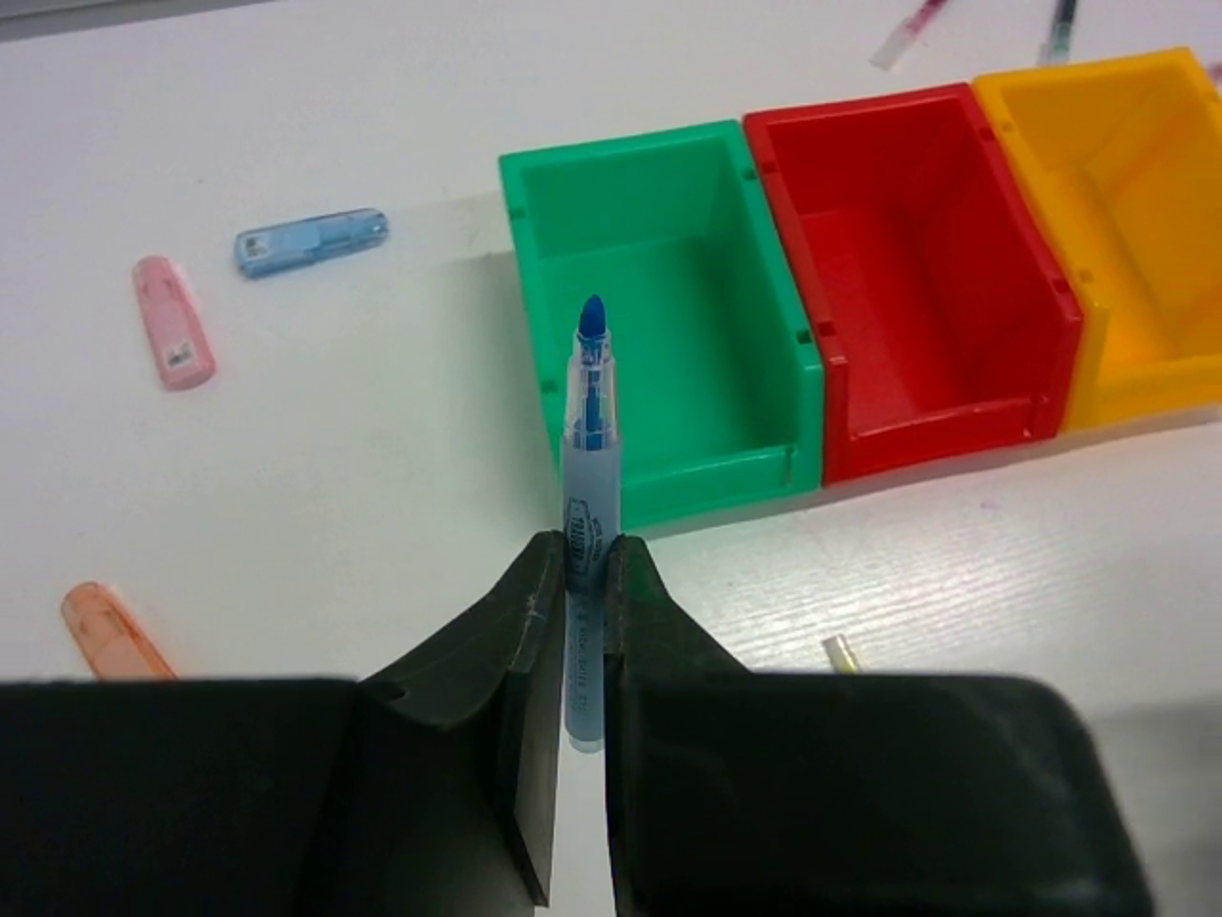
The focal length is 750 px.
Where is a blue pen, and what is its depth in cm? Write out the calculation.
Pixel: (592, 421)
Edge pixels: (564, 524), (619, 524)
Apparent size = 619 - 564 = 55 px
Physical size ≈ 1.0 cm
Depth = focal length · physical size / apparent size = 750 · 1.0 / 55 = 13.6 cm
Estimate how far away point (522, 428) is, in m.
0.39
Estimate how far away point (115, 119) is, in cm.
45.8
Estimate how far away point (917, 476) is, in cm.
38.1
